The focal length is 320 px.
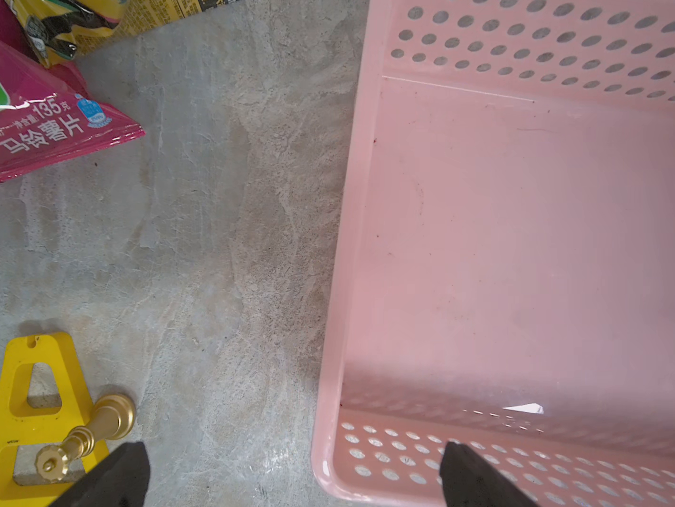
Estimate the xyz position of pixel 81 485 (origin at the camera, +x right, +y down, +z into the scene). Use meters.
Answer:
(-0.059, 0.050, 0.064)

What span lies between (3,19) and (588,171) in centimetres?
38.3

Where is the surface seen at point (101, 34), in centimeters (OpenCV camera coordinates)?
(-14.8, -12.8, 18.8)

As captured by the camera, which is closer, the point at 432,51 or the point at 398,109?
the point at 432,51

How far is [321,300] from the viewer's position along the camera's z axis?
0.770 feet

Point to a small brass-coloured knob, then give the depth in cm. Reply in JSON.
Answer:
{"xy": [90, 436], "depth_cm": 17.1}

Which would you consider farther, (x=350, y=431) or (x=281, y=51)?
(x=281, y=51)

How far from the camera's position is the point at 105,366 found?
21.2 cm

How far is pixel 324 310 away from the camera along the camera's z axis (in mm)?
234

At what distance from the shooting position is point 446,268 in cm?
24.7

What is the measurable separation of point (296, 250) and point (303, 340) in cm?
6.2

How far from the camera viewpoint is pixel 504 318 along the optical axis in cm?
24.9

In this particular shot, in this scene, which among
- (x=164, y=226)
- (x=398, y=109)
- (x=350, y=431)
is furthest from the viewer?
(x=398, y=109)

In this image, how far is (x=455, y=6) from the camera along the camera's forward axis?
0.193m

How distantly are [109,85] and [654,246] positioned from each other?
0.416 m

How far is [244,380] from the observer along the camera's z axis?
0.735 feet

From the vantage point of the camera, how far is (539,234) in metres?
0.256

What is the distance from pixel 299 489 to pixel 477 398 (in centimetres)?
14.4
